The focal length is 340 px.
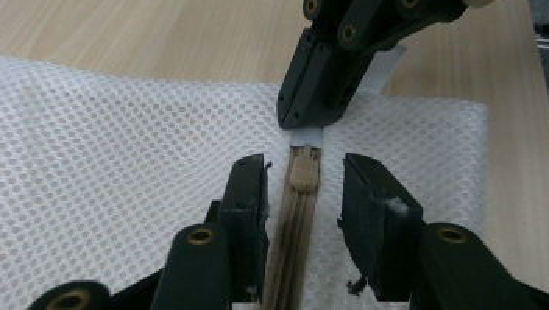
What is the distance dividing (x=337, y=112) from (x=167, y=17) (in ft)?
0.39

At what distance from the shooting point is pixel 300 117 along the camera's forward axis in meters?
0.13

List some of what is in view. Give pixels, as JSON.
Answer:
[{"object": "mesh bag", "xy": [102, 150]}]

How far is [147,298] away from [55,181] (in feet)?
0.33

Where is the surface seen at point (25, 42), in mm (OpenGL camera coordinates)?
(-134, 61, -183)

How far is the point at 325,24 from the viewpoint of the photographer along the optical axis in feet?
0.40

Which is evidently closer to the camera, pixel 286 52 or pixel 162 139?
pixel 162 139

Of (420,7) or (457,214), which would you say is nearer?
(420,7)

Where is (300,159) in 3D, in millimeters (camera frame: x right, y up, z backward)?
(11, -2, -139)

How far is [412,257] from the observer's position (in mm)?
70

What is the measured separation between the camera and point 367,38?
105 mm

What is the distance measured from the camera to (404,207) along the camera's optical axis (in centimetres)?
7.0

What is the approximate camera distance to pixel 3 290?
0.394 ft

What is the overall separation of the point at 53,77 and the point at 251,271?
148 mm

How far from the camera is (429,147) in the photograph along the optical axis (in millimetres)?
133

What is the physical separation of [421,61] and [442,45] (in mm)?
17

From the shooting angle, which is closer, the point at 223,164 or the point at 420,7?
the point at 420,7

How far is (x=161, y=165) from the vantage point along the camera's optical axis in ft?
0.47
